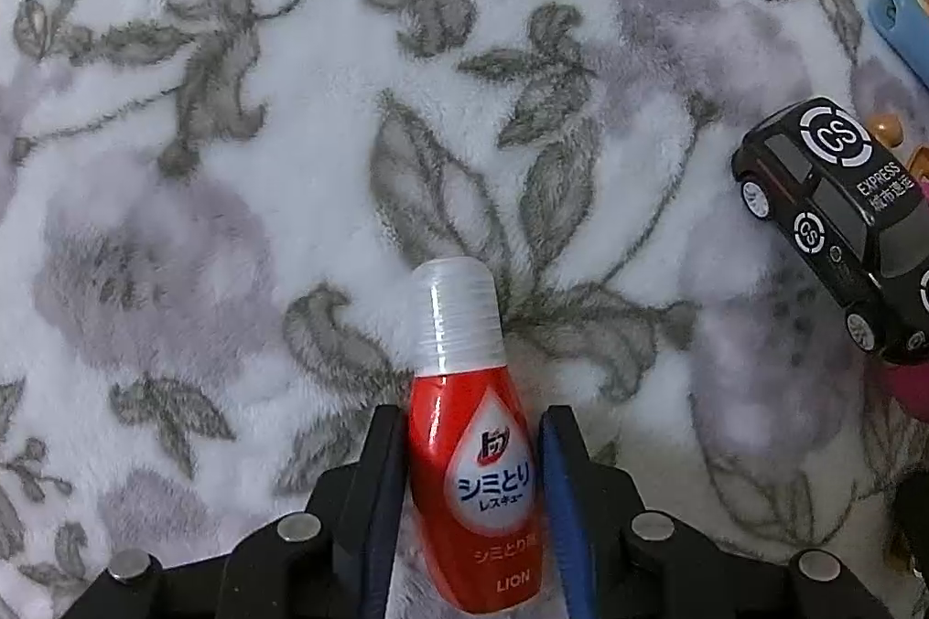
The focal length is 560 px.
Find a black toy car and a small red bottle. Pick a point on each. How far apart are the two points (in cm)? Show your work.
Black toy car: pixel (807, 168), depth ≈ 10.7 cm
Small red bottle: pixel (471, 465), depth ≈ 10.2 cm
Gap across the image ≈ 9.6 cm
Depth gap = 10.7 − 10.2 = 0.5 cm
Total distance = √(gap across the image² + depth gap²) = √(9.6² + 0.5²) = 9.6 cm
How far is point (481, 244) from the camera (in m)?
0.129
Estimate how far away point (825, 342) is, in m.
0.131
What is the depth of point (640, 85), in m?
0.135
